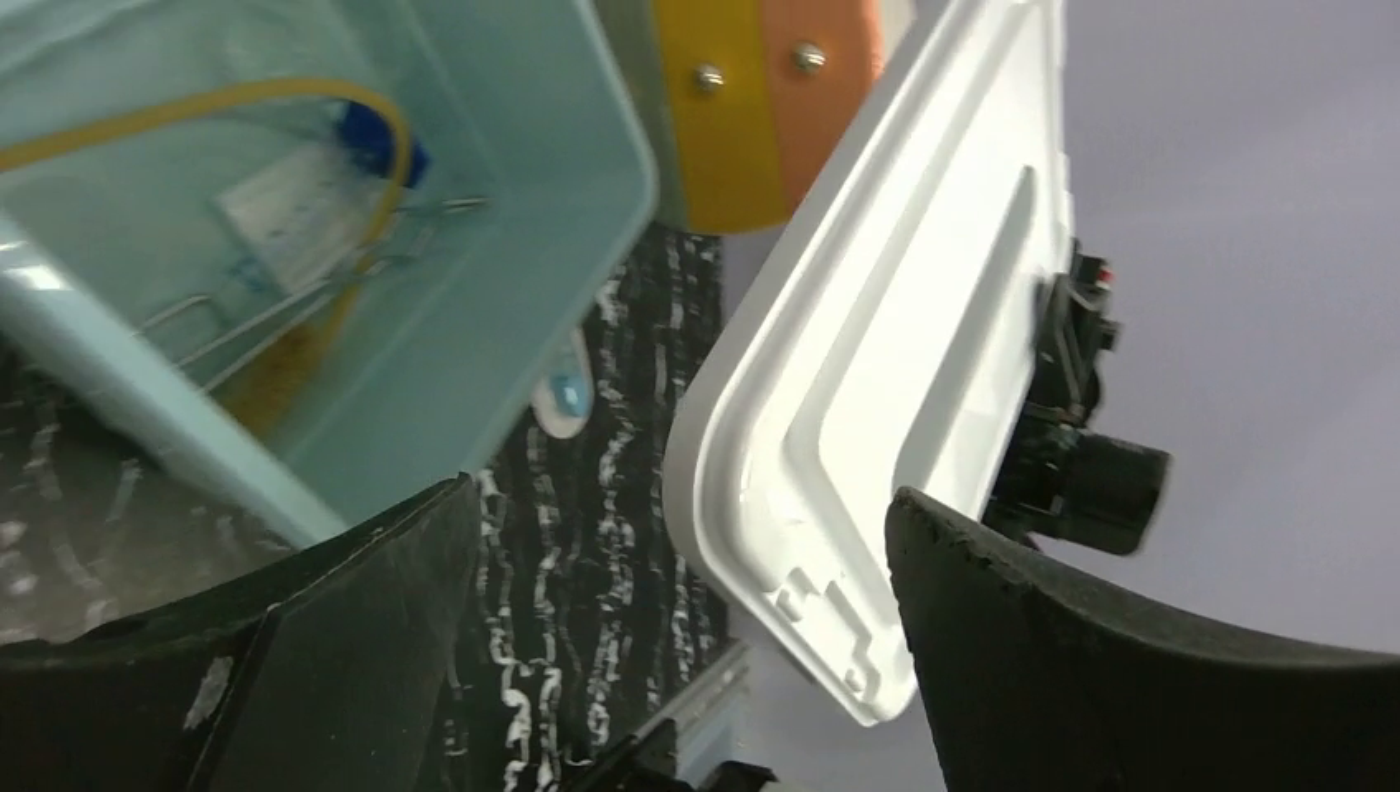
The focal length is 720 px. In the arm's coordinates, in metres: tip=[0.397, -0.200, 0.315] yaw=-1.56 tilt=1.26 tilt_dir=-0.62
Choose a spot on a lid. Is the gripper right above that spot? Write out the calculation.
Lid: at (852, 400)
Spot straight below the gripper: (254, 456)
Gap right in the image ≈ 0.067 m
Gap up in the image ≈ 0.018 m
Image right, in the arm's axes = (cos(yaw), sin(yaw)) = (cos(-1.56), sin(-1.56)) = (0.011, -1.000)
Image up, in the arm's axes = (-sin(yaw), cos(yaw)) = (1.000, 0.011)
Move = gap right × image right + gap up × image up = 0.067 × (0.011, -1.000) + 0.018 × (1.000, 0.011) = (0.019, -0.067) m
Target = tip + move = (0.397, -0.200) + (0.019, -0.067) = (0.416, -0.267) m
Distance to move = √(0.019² + (-0.067)²) = 0.070 m
Lined up (within 0.02 m)? 0.070 ≥ 0.02, so no
